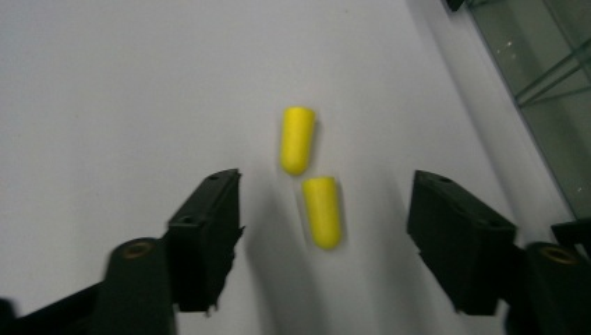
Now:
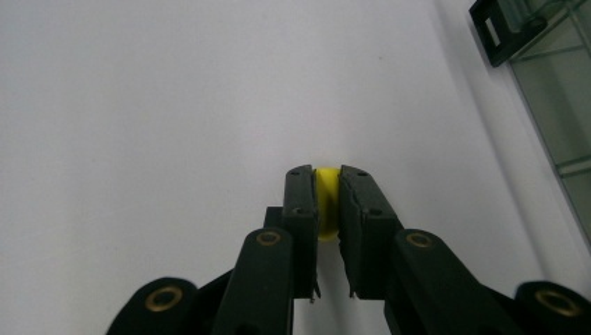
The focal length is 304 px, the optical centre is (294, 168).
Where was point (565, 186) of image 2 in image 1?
[524, 115]
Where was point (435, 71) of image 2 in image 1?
[398, 20]
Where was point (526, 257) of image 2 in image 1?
[490, 184]
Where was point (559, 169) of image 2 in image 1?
[518, 99]
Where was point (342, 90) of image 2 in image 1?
[310, 40]
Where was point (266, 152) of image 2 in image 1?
[239, 100]
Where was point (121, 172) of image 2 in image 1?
[104, 125]
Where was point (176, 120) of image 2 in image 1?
[154, 76]
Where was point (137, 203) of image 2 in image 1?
[118, 151]
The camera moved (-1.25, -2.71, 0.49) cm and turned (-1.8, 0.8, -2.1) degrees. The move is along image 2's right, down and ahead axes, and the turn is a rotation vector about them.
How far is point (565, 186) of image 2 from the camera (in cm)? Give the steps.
In image 1: (524, 115)
Lens distortion: small
With the camera's turn undone = (524, 115) rotated by (1.8, -0.8, 2.1) degrees = (521, 114)
Disparity in y = 114 - 186 = -72 px
Pixels from centre = 114 - 168 = -54 px
Depth = (focal length * move down - pixels from centre * move ahead) / disparity = (304 * (-2.71) - (-54) * 0.49) / (-72) = (-823.84 - (-26.46)) / (-72) = -797.38 / (-72) = 11.1 cm
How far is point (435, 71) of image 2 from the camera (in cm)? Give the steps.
In image 1: (398, 20)
Lens distortion: small
With the camera's turn undone = (398, 20) rotated by (1.8, -0.8, 2.1) degrees = (400, 13)
Disparity in y = 13 - 71 = -58 px
Pixels from centre = 13 - 168 = -155 px
Depth = (focal length * move down - pixels from centre * move ahead) / disparity = (304 * (-2.71) - (-155) * 0.49) / (-58) = (-823.84 - (-75.95)) / (-58) = -747.89 / (-58) = 12.9 cm
